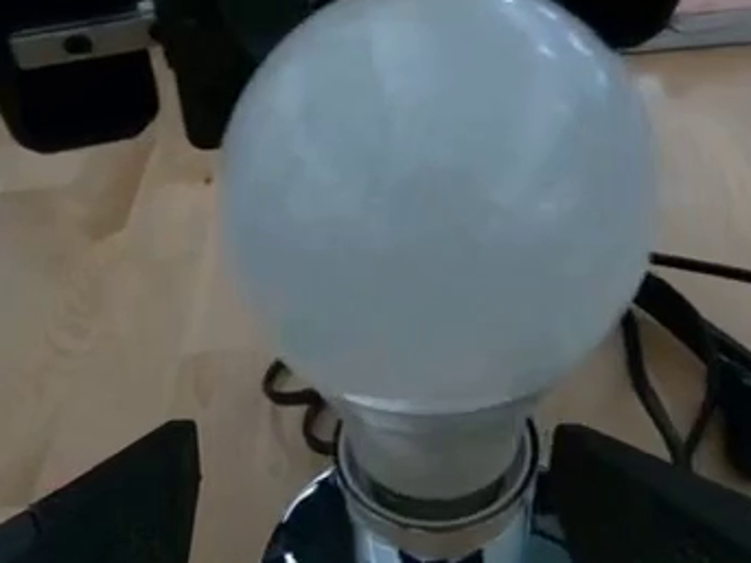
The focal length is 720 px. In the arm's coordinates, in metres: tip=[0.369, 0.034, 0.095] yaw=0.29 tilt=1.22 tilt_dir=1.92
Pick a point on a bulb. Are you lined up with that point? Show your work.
Bulb: pixel (441, 200)
Spot straight below the gripper: (376, 447)
Gap right in the image ≈ 0.011 m
Gap up in the image ≈ -0.002 m
Image right, in the arm's axes = (cos(yaw), sin(yaw)) = (cos(0.29), sin(0.29)) = (0.958, 0.286)
Image up, in the arm's axes = (-sin(yaw), cos(yaw)) = (-0.286, 0.958)
Move = gap right × image right + gap up × image up = 0.011 × (0.958, 0.286) + (-0.002) × (-0.286, 0.958) = (0.011, 0.001) m
Goal = tip + move = (0.369, 0.034) + (0.011, 0.001) = (0.380, 0.035) m
Distance to move = √(0.011² + 0.001²) = 0.011 m
Lined up (within 0.02 m)? 0.011 < 0.02, so yes
